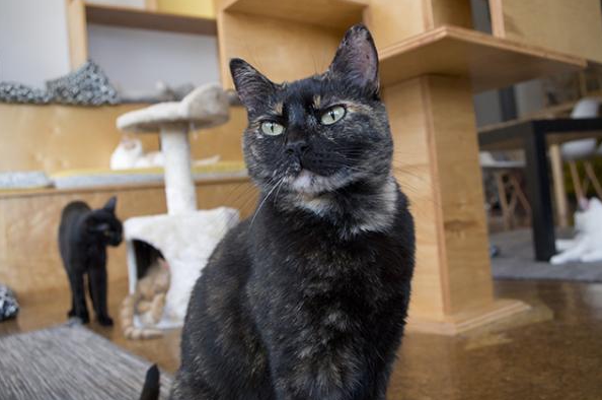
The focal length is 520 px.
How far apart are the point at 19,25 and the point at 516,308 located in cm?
385

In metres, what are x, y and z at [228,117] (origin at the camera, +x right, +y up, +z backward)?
(-0.33, 0.37, -2.35)

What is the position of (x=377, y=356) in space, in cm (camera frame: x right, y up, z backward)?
(12, -24, -79)

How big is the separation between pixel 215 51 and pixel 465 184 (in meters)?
3.53

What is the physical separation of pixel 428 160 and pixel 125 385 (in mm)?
980

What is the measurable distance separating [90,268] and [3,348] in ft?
1.46

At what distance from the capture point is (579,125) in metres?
2.61

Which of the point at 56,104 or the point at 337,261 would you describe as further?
the point at 56,104

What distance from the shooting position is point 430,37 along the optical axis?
1.17 m

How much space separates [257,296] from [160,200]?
2608mm

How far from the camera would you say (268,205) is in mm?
838

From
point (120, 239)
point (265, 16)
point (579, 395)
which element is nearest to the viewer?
point (579, 395)

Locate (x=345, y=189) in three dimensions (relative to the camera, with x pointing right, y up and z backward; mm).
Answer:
(68, 17, -807)

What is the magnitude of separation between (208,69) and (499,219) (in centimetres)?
332

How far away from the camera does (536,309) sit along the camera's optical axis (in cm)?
160

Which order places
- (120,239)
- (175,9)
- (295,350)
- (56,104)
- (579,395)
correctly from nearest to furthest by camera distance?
(295,350)
(579,395)
(120,239)
(56,104)
(175,9)

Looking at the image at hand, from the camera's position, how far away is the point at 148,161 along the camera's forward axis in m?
3.29

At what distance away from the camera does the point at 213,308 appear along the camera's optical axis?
879 millimetres

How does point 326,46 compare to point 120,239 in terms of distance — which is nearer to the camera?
point 326,46

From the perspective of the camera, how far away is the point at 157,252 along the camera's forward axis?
222 centimetres

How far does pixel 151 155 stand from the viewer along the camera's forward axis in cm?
334

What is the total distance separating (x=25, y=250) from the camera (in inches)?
114

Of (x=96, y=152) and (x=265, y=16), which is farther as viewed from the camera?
(x=96, y=152)
